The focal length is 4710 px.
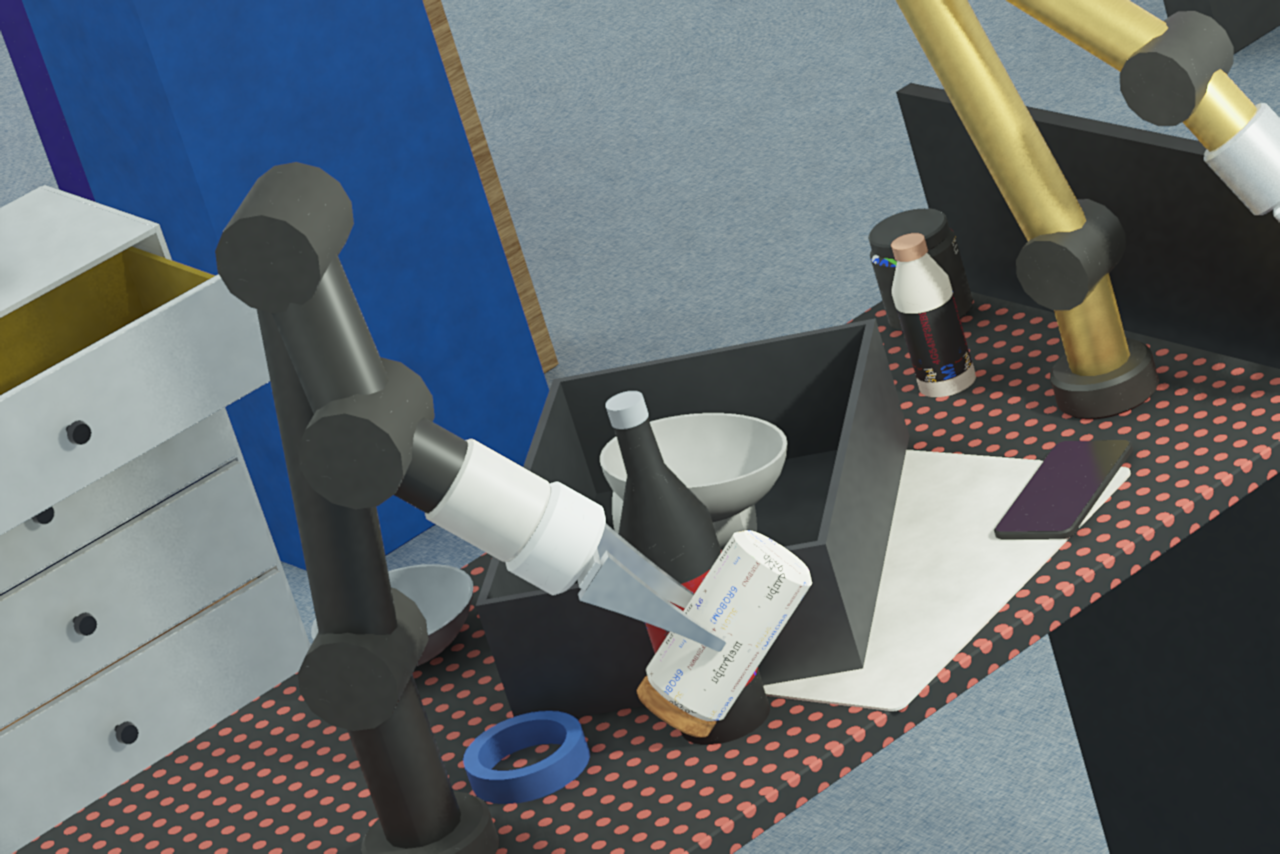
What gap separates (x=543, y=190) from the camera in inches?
282.12

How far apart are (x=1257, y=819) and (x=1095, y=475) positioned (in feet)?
2.26

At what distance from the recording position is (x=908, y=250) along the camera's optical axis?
165.59 inches

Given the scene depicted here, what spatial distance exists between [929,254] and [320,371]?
0.99 m

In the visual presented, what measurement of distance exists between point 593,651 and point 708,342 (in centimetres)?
265.6

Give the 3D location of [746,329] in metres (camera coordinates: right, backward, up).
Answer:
(0.147, -6.523, 0.135)

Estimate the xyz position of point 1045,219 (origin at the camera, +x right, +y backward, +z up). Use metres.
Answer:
(0.350, -4.072, 0.179)

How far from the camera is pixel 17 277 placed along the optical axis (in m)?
5.38

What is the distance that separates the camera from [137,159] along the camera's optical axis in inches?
237.04

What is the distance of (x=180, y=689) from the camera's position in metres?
5.53

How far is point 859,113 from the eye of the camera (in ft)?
23.25

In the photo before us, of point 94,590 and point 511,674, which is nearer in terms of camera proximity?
point 511,674

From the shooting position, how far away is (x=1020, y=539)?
3973 millimetres

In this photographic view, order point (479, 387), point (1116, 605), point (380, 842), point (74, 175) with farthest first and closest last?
point (74, 175) → point (479, 387) → point (1116, 605) → point (380, 842)

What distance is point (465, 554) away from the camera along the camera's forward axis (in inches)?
242.32

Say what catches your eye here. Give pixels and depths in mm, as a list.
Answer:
- phone (1063, 490): 4013 mm
- bowl (713, 459): 4064 mm

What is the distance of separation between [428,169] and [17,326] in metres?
0.88

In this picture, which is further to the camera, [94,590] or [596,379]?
[94,590]
